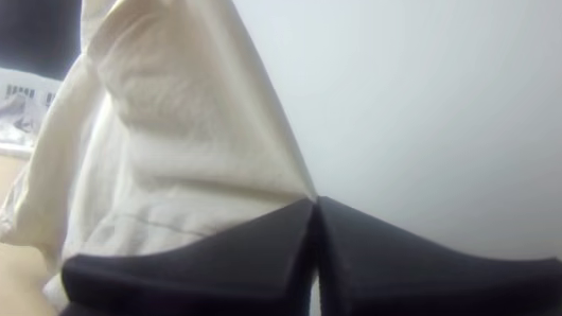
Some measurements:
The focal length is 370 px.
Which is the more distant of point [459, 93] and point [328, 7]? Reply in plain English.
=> Point [328, 7] is further.
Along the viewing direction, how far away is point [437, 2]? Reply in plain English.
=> It's roughly 0.569m from the lens.
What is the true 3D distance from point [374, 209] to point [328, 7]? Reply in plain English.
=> Roughly 0.427m.
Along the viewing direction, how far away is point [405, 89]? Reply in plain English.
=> Depth: 0.605m.
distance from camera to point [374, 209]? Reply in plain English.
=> Its depth is about 0.627m.
